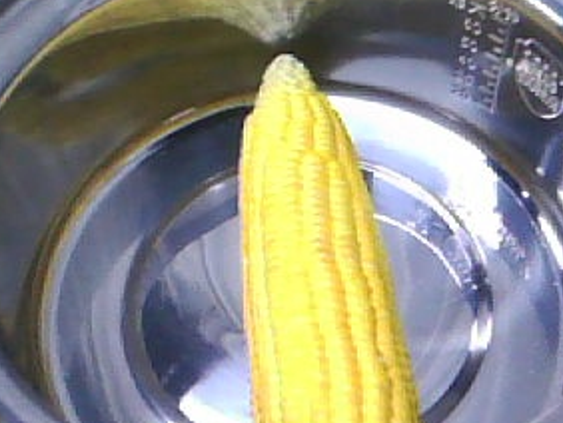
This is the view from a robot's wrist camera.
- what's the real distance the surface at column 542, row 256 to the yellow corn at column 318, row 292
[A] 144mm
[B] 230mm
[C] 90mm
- [C]
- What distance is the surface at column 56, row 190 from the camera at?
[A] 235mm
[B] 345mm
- [B]
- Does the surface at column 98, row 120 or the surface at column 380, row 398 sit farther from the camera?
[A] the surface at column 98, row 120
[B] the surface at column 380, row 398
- [A]
